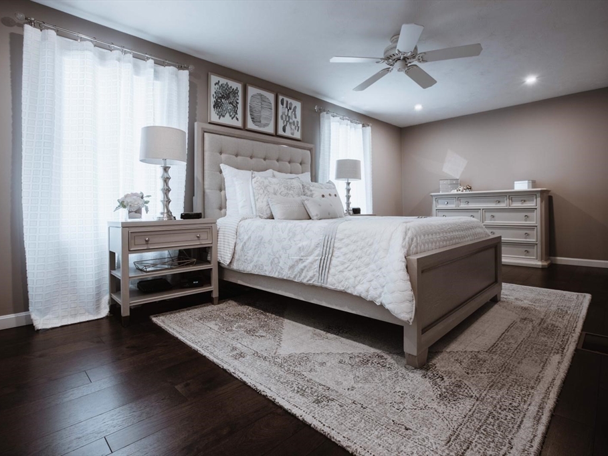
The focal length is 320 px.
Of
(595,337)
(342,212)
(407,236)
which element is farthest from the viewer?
(342,212)

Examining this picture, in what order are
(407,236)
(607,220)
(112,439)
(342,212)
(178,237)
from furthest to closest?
(607,220), (342,212), (178,237), (407,236), (112,439)

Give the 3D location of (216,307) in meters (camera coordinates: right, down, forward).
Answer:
(-0.74, 0.68, 2.74)

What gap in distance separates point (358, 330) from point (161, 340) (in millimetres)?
1278

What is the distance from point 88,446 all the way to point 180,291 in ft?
5.11

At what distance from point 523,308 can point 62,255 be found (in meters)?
3.61

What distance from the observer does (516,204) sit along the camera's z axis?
4.56 meters

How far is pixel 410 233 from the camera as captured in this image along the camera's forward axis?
1.70 meters

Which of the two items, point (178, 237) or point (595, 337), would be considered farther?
point (178, 237)

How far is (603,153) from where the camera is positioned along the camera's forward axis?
4.28 m

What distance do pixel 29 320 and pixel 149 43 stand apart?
102 inches

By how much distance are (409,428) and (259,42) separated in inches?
129

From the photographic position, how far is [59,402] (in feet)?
4.61

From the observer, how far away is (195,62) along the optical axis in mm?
3390

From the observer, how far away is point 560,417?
123cm

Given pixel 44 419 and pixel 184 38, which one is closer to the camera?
pixel 44 419

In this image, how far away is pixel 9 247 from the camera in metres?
2.36

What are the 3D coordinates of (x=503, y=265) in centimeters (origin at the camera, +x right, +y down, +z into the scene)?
(288, 54, 459)

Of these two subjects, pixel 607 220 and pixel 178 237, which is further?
pixel 607 220

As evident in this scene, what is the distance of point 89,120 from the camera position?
8.36ft

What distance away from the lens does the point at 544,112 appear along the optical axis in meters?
4.71

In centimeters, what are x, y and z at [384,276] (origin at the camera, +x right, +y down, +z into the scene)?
(42, 25, 167)

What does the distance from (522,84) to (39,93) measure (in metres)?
5.16
